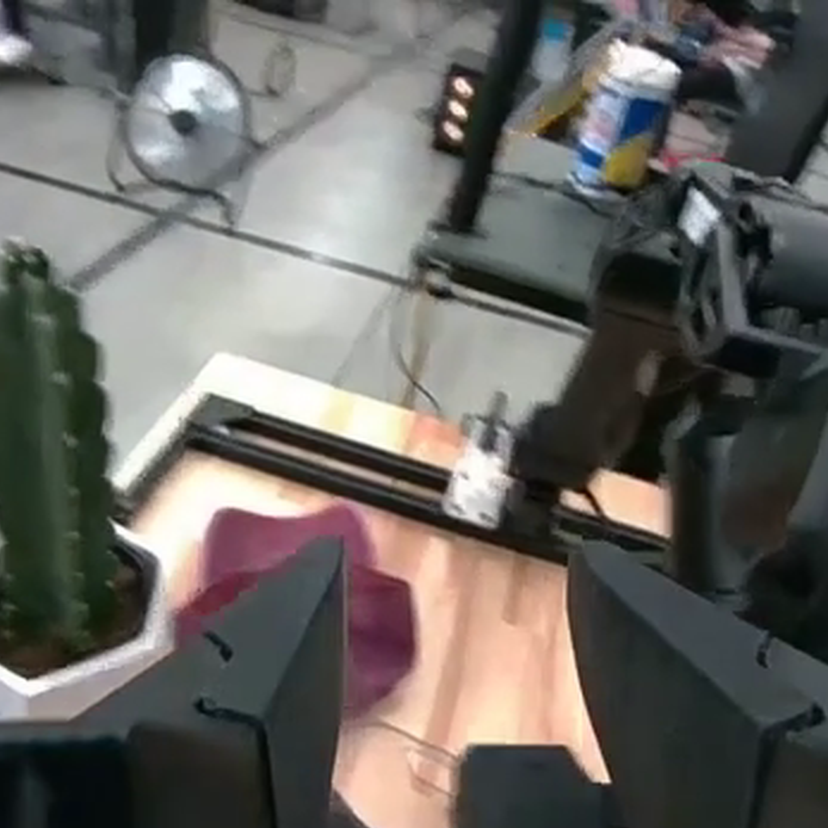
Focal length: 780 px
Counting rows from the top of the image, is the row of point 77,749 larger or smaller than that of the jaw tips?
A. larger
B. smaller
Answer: A.
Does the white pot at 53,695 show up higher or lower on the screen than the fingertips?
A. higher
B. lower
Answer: B.
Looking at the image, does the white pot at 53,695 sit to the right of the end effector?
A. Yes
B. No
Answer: B.
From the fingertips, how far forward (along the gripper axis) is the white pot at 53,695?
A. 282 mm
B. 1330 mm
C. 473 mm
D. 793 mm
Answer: A.
